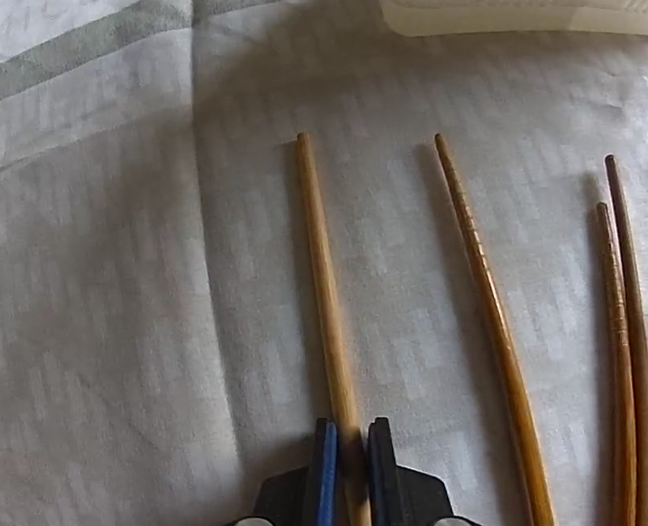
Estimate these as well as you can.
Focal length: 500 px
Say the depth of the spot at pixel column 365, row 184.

From the viewpoint of this photo, the spot at pixel column 365, row 184 is 14.2 cm away.

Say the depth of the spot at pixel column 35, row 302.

From the viewpoint of this photo, the spot at pixel column 35, row 302 is 14.0 cm away.

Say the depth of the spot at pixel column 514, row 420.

From the viewpoint of this photo, the spot at pixel column 514, row 420 is 12.2 cm away.

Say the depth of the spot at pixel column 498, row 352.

From the viewpoint of this photo, the spot at pixel column 498, row 352 is 12.7 cm away.

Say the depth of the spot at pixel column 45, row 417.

From the viewpoint of this photo, the spot at pixel column 45, row 417 is 13.1 cm away.

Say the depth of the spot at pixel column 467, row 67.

From the viewpoint of this photo, the spot at pixel column 467, row 67 is 15.1 cm away.

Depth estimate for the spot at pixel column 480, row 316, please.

The camera sees the spot at pixel column 480, row 316 at a depth of 13.1 cm.

